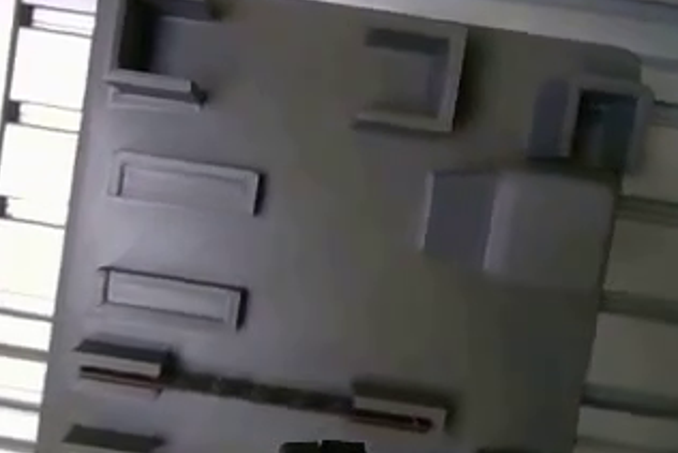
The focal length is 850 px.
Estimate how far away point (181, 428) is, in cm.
34.6
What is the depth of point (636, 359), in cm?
34.7
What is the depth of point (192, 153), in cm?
33.8
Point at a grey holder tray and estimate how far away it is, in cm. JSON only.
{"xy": [346, 211], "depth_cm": 33.8}
